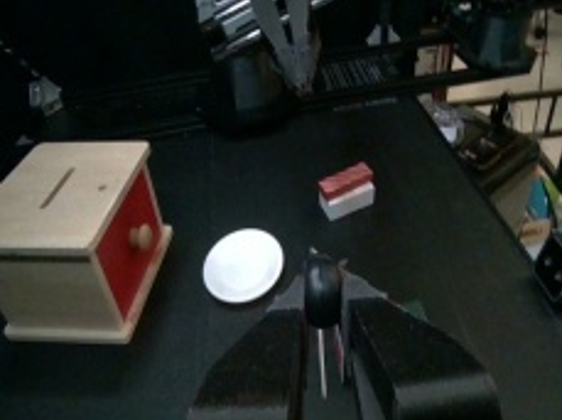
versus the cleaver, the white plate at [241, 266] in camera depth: farther
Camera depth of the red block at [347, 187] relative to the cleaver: farther.
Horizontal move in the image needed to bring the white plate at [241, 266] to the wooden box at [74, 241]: left.
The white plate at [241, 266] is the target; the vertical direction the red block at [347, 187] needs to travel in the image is down.
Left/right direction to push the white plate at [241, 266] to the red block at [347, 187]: right.
